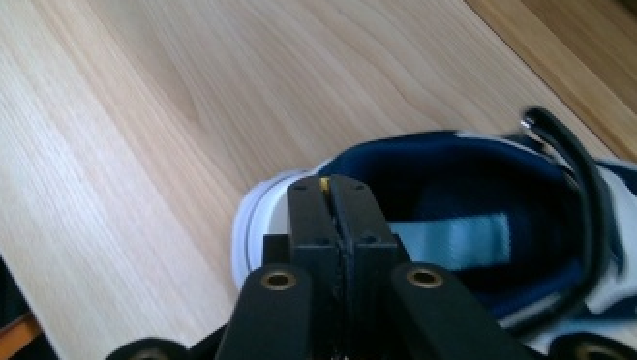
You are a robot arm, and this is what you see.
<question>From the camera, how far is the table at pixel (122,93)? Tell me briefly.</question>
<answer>Somewhere near 23.3 centimeters.</answer>
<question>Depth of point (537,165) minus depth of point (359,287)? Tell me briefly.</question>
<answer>The gap is 8.3 centimeters.</answer>
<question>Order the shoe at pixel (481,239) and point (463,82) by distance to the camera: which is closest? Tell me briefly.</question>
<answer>I'd say the shoe at pixel (481,239).</answer>
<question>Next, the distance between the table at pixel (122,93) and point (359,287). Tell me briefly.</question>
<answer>Approximately 20.8 centimeters.</answer>
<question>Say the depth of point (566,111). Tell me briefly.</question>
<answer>26.0 centimeters or so.</answer>
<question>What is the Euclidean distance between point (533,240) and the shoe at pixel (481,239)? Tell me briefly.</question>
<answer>~1.9 centimeters</answer>
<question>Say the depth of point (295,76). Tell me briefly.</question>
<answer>24.8 centimeters.</answer>
